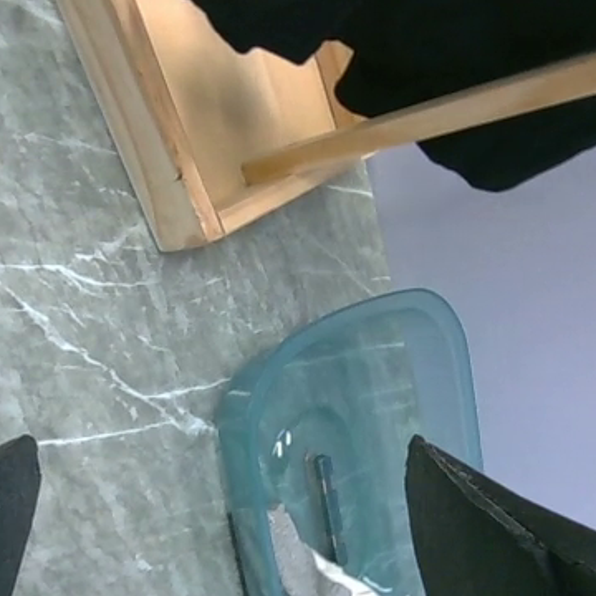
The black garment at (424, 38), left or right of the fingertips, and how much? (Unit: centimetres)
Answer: That's 10.7 centimetres right.
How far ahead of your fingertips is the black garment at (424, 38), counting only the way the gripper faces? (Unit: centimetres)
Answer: 30.0 centimetres in the pointing direction.
